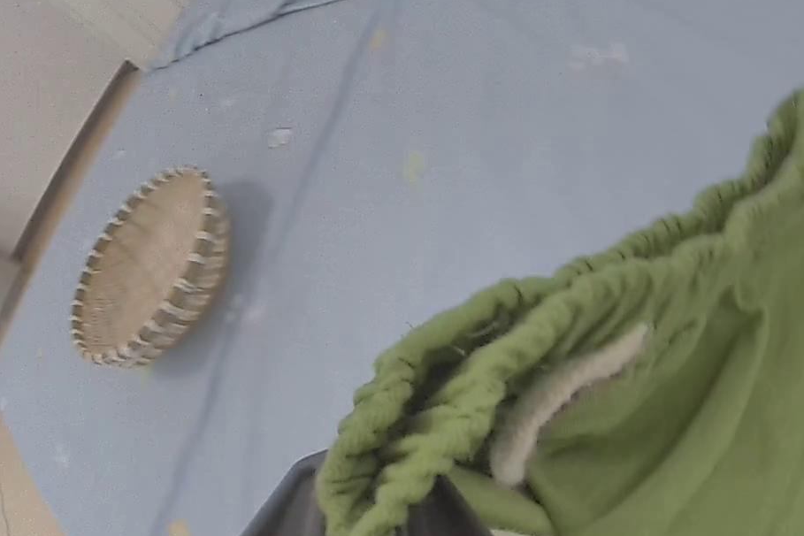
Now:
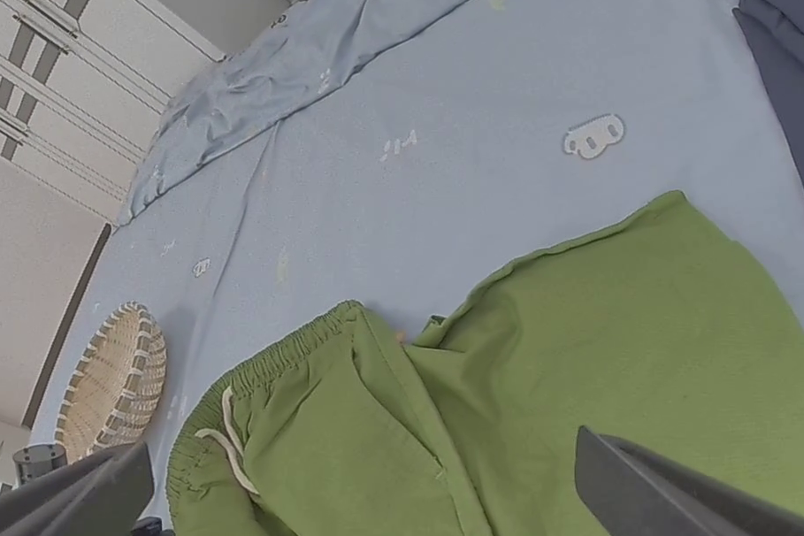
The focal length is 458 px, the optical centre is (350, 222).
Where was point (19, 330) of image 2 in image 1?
[19, 162]
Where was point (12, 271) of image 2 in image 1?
[20, 99]
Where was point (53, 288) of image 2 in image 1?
[60, 123]
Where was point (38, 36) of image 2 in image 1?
out of view
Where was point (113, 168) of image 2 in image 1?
[149, 3]
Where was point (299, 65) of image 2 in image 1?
out of view
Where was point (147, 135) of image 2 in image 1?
out of view
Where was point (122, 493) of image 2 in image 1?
on the gripper
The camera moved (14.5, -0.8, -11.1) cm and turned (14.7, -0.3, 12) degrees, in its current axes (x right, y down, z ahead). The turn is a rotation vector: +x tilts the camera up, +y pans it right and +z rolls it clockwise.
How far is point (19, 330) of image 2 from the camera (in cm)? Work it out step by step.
In image 1: (19, 162)
Lens distortion: too large to triangulate
Estimated depth ≈ 275.0 cm
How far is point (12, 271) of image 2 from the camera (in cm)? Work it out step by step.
In image 1: (20, 99)
Lens distortion: too large to triangulate
Estimated depth ≈ 271.2 cm
